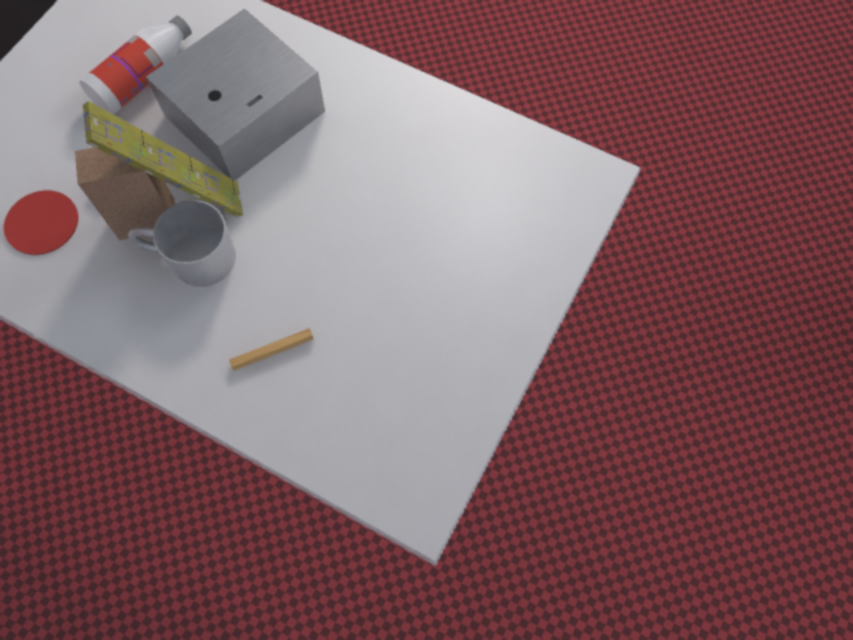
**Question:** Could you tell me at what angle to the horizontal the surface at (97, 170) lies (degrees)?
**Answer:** 0 deg

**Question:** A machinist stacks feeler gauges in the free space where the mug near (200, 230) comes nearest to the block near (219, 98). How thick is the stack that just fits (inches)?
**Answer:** 2.8 inches

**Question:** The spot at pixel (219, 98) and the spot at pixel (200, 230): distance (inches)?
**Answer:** 6.7 inches

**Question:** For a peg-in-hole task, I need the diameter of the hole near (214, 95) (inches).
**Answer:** 0.7 inches

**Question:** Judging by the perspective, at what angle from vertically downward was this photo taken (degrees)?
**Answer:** 23 deg

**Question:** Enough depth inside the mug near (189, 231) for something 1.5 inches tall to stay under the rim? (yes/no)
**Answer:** yes

